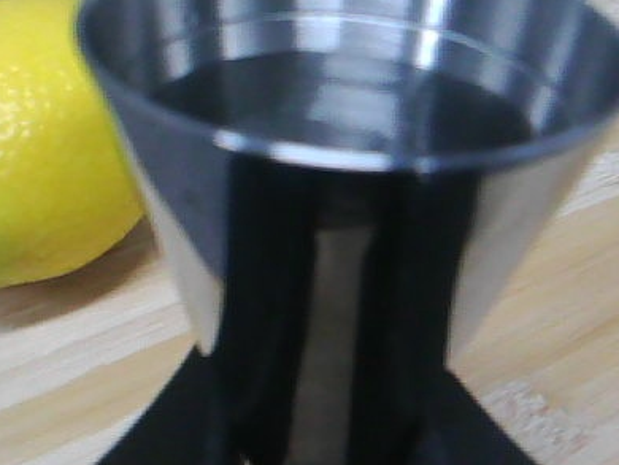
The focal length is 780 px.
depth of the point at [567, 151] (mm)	55
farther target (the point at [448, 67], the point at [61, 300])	point at [61, 300]
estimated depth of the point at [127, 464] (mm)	69
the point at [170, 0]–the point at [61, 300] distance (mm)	129
